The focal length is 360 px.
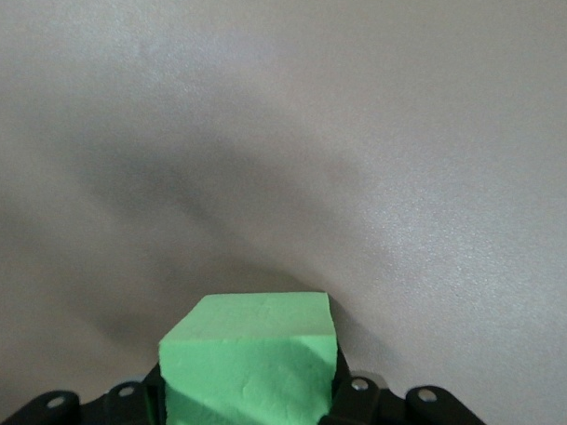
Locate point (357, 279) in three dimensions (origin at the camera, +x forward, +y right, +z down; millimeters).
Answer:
(169, 35, 32)

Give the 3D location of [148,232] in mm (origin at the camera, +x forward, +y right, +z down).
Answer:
(176, -66, 10)

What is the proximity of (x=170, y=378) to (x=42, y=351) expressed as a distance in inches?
4.42

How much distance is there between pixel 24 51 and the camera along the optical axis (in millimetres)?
177

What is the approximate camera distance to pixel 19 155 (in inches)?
7.09

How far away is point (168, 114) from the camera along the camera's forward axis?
172 mm

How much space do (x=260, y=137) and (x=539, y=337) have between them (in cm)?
15.8

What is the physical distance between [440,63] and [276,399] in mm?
153

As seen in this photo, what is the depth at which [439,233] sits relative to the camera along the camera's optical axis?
0.540ft

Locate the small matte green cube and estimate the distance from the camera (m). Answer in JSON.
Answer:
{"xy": [249, 370], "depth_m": 0.117}

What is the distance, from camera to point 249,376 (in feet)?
0.385

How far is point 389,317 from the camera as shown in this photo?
168mm

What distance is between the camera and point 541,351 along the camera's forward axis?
6.43 inches

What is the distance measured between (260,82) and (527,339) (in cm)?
17.1

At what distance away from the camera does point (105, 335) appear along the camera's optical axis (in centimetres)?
18.1
